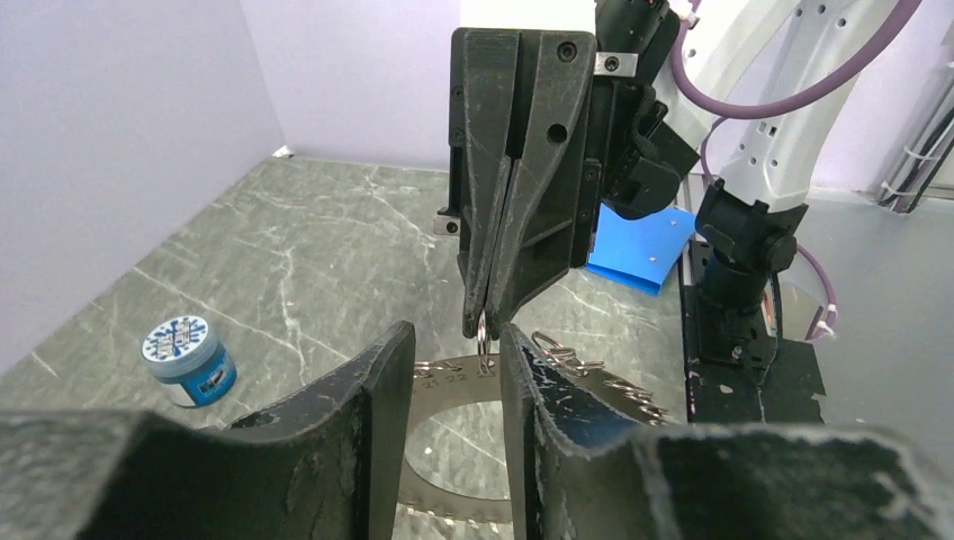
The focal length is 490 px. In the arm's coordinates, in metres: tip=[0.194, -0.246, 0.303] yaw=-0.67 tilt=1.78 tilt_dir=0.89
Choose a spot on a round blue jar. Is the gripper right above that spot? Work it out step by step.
Round blue jar: at (187, 359)
Going straight down, the gripper lands: below the image
Gap right in the image ≈ -0.274 m
Gap up in the image ≈ 0.185 m
Image right, in the arm's axes = (cos(yaw), sin(yaw)) = (cos(-0.67), sin(-0.67)) = (0.784, -0.621)
Image up, in the arm's axes = (-sin(yaw), cos(yaw)) = (0.621, 0.784)
Move = gap right * image right + gap up * image up = -0.274 * (0.784, -0.621) + 0.185 * (0.621, 0.784) = (-0.100, 0.315) m
Goal = tip + move = (0.194, -0.246) + (-0.100, 0.315) = (0.094, 0.069) m
Length of the move = sqrt((-0.100)^2 + 0.315^2) = 0.330 m
Lined up (within 0.02 m)? 0.330 >= 0.02, so no
